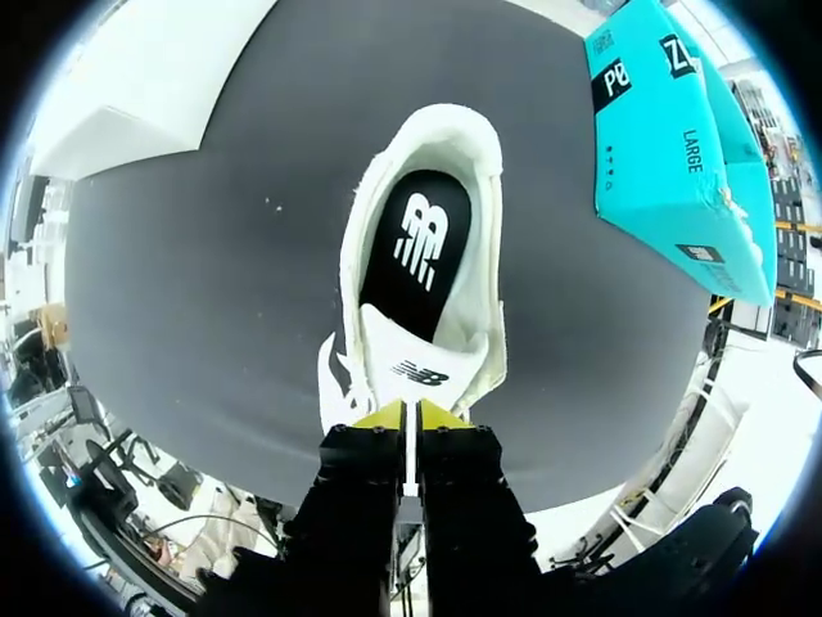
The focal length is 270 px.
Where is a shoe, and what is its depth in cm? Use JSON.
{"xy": [420, 256], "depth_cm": 17.5}
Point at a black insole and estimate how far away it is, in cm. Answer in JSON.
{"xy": [424, 225], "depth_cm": 17.1}
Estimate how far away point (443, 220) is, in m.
0.169
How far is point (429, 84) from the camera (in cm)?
18.9
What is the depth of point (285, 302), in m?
0.211
